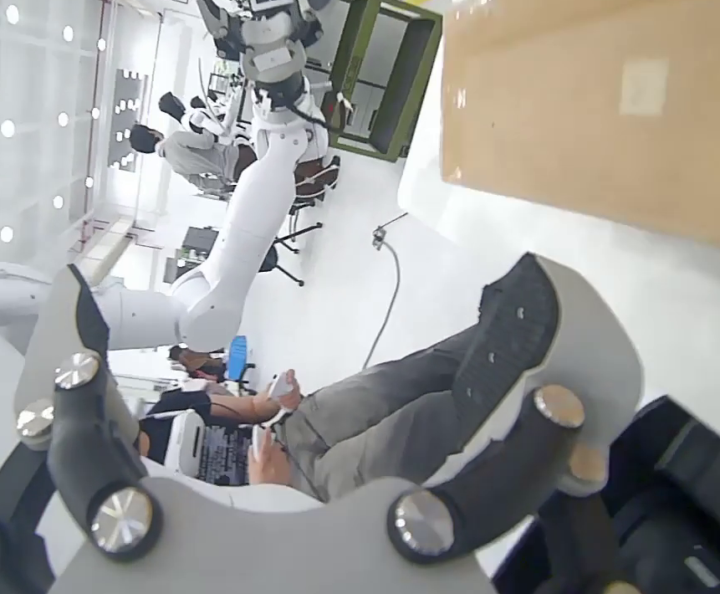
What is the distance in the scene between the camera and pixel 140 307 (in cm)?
53.1

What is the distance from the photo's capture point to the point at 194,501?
0.062 meters

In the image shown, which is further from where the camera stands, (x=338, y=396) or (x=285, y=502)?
(x=338, y=396)

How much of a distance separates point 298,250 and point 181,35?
4.458 metres

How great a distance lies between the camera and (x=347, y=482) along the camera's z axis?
3.032 ft

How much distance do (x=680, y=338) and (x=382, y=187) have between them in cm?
210.0

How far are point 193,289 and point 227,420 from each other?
0.626m

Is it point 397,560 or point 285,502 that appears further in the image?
point 285,502

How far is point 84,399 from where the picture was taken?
73 mm

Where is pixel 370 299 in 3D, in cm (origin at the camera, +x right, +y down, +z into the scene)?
(4.3, 1.3, 223.0)

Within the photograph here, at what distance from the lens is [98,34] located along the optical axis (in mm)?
5143

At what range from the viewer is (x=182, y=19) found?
5248 mm

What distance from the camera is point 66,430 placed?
68 millimetres

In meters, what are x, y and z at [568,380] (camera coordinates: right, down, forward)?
(0.037, 0.015, 0.080)

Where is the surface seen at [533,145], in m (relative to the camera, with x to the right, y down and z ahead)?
(0.097, -0.085, 0.229)

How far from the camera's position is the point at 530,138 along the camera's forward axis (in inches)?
9.05

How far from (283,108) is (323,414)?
0.823m

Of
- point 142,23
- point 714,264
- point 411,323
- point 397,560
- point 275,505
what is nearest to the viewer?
point 397,560

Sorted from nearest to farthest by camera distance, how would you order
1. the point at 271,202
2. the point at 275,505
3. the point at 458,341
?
the point at 275,505, the point at 271,202, the point at 458,341

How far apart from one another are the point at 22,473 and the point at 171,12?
7403 mm

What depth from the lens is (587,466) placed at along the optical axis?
2.97 inches

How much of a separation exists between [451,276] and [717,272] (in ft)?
4.327
